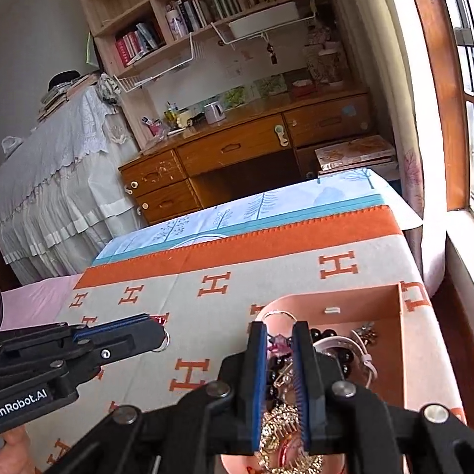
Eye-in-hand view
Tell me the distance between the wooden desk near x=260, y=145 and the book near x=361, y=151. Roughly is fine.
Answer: About 445mm.
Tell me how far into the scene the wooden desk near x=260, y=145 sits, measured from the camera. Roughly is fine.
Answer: About 1172mm.
